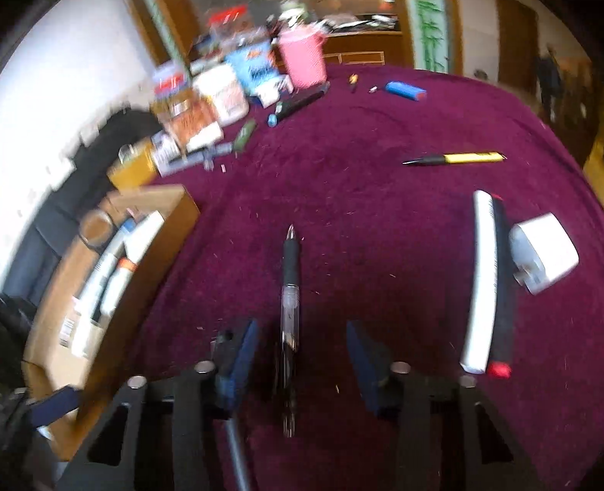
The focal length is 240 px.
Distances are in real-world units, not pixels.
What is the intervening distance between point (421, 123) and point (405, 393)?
0.32m

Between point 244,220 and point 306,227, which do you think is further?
point 244,220

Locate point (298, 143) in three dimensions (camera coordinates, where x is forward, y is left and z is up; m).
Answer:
(0.277, 0.004, 0.127)

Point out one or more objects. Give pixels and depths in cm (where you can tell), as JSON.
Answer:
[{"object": "blue lighter", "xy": [405, 89], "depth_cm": 31.6}, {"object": "white adapter", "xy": [543, 252]}, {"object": "black-and-clear pen", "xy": [289, 302]}, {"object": "yellow pen", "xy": [461, 158], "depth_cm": 19.8}, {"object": "white marker", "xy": [482, 279], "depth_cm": 11.8}]

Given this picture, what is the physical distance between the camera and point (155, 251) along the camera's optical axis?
0.600ft

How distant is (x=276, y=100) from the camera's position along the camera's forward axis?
0.41 metres

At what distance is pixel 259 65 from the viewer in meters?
0.37

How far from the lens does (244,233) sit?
0.669 feet

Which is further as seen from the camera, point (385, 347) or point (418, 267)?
point (418, 267)

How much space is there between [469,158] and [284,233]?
0.21 metres

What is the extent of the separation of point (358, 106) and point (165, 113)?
1.035 ft

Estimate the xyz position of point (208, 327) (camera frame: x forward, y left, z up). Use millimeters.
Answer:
(156, 69, -60)

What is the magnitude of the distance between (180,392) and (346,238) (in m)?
0.15

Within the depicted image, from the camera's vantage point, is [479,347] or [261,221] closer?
[479,347]

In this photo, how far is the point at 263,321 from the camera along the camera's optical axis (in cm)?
15.1

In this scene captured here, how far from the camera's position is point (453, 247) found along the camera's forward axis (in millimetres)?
149

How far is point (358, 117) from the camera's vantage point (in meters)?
0.29

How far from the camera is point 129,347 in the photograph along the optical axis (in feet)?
0.51
